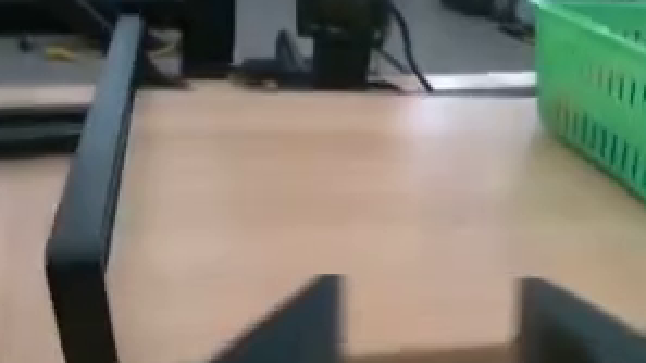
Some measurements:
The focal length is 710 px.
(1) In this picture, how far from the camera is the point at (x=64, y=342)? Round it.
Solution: 15 centimeters
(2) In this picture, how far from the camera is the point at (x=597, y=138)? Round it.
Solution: 29 centimeters
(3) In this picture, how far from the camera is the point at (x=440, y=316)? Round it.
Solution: 19 centimeters
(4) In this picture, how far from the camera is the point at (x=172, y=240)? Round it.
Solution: 22 centimeters
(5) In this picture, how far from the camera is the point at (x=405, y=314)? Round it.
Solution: 19 centimeters
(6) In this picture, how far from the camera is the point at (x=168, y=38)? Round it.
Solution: 98 centimeters
